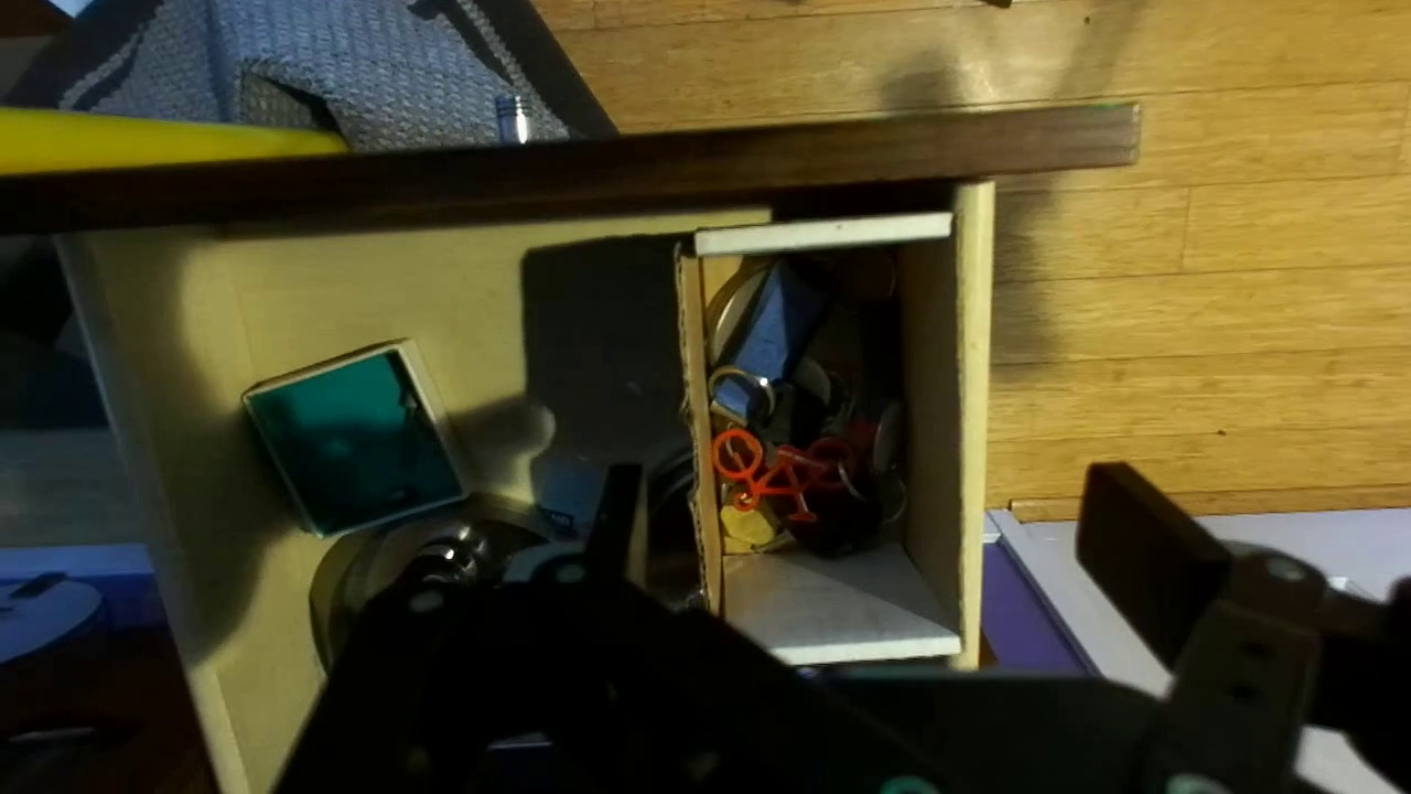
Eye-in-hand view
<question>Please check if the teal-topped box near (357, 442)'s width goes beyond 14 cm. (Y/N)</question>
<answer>N</answer>
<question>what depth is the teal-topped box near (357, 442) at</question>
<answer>34.5 cm</answer>
